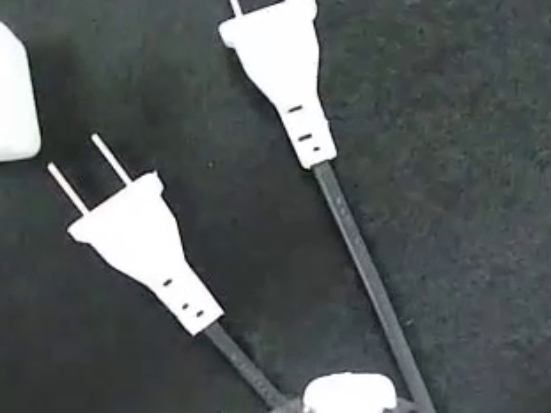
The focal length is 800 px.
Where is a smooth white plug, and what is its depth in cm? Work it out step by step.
Position in the image: (273, 38)
Edges: (239, 61), (318, 51)
Apparent span = sqrt((318 - 239)^2 + (61 - 51)^2) = 80 px
Real span: about 2.0 cm
Distance from the camera = focal length * real span / apparent span = 800 * 2.0 / 80 = 20.0 cm
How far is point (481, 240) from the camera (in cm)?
21.2
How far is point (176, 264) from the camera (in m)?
0.200
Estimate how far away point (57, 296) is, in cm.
20.0
